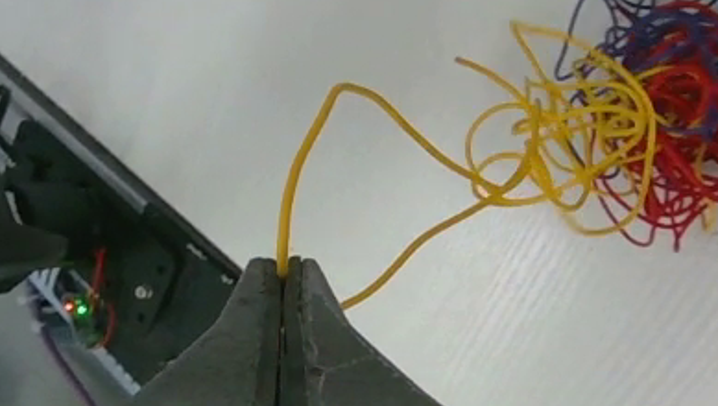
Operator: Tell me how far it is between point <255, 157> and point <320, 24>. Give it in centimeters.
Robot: About 9.2 centimeters.
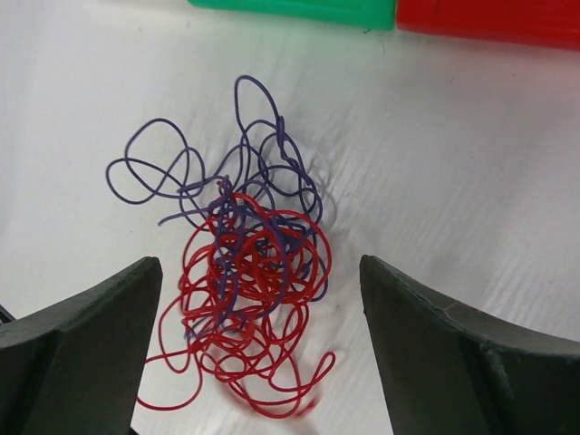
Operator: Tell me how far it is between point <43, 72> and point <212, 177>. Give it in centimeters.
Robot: About 19.3 centimeters.
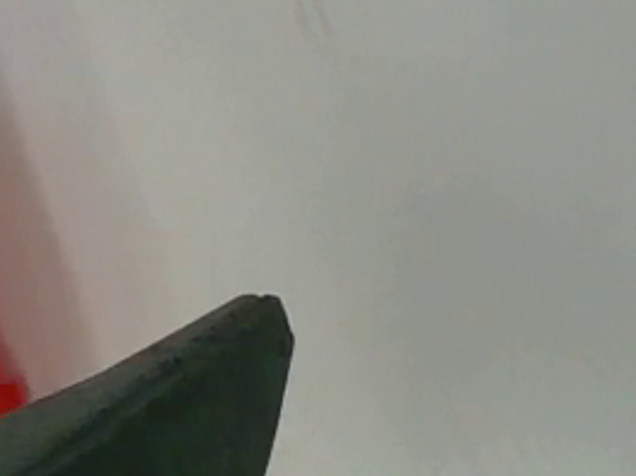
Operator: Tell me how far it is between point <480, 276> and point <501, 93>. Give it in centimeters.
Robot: About 5.6 centimeters.
